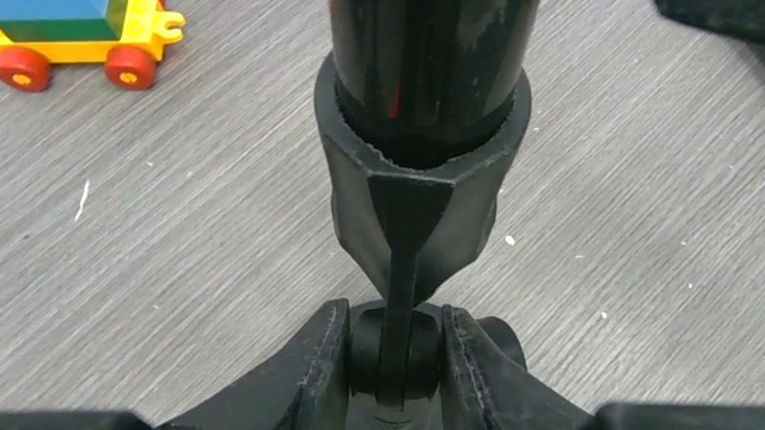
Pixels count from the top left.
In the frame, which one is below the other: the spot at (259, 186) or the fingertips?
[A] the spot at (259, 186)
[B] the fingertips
[B]
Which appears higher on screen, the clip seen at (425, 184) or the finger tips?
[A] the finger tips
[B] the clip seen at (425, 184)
[B]
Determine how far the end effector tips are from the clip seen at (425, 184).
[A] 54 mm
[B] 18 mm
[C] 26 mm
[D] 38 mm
[A]
